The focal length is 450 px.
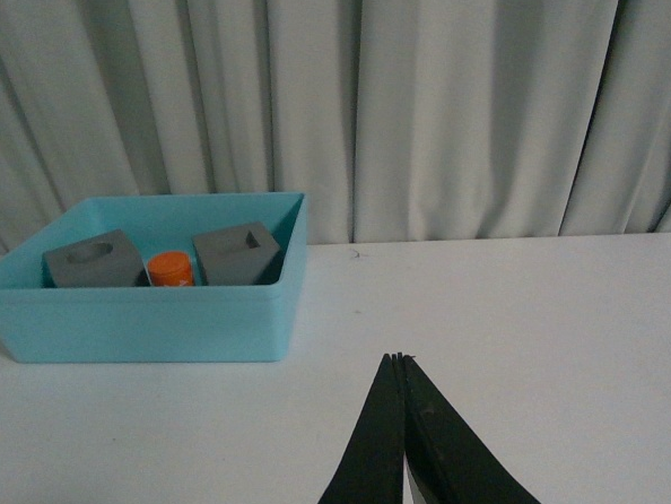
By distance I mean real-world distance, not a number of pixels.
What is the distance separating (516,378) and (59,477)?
429 millimetres

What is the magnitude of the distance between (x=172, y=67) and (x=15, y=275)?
1.003 ft

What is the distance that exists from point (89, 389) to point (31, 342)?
0.085 meters

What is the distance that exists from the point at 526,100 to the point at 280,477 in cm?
53.3

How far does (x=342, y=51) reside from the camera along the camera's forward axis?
1.880ft

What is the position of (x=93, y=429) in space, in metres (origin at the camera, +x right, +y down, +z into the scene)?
(-0.225, 0.165, 0.413)

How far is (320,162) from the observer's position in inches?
25.15

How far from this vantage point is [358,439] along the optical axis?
0.236 feet

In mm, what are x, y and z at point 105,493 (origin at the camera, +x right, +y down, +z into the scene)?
(-186, 195, 358)

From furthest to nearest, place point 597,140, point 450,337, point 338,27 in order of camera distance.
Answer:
point 597,140
point 338,27
point 450,337

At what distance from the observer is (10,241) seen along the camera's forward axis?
71.6 centimetres

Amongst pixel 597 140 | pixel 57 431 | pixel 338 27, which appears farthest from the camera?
pixel 597 140

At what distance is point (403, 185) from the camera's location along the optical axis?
25.79 inches

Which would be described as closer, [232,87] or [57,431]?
[57,431]

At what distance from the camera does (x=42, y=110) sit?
0.585m

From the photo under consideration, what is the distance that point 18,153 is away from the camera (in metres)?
0.633

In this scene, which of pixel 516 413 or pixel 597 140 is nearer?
pixel 516 413

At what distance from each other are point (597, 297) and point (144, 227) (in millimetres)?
625

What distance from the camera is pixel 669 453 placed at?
0.369 metres

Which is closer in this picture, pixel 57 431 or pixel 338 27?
pixel 57 431

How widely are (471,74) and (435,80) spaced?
4.8cm

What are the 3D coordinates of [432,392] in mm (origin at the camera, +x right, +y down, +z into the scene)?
(18, 27, 84)

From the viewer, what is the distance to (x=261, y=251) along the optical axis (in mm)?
522
